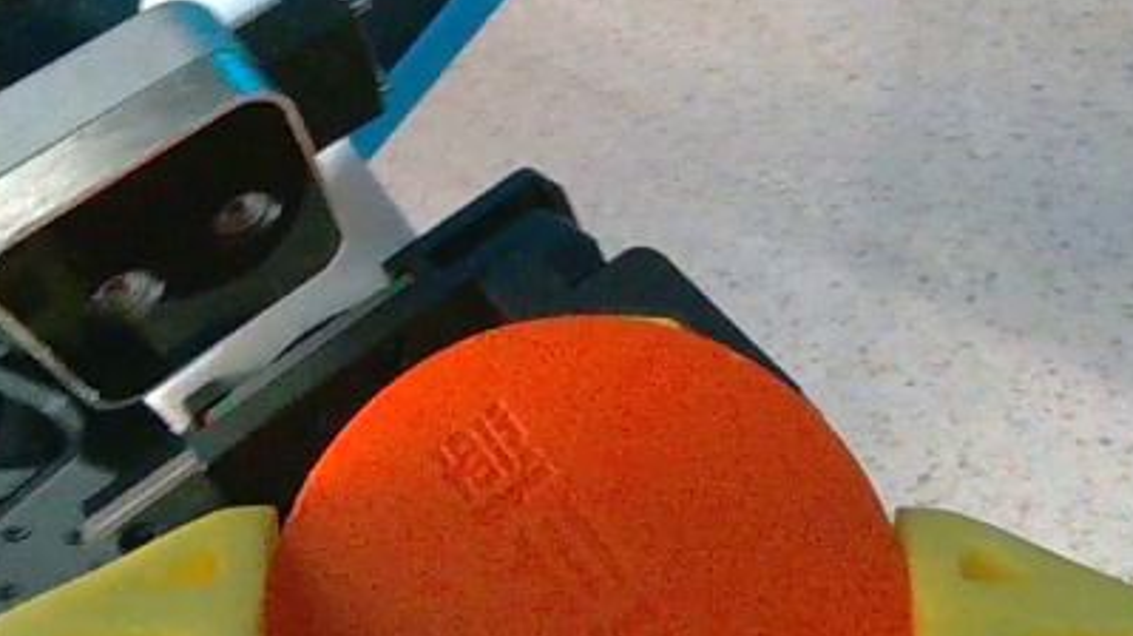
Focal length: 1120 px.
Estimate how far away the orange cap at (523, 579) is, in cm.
7.7
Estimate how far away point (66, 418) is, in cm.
24.6
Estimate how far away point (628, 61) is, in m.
0.650
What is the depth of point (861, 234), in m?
0.479
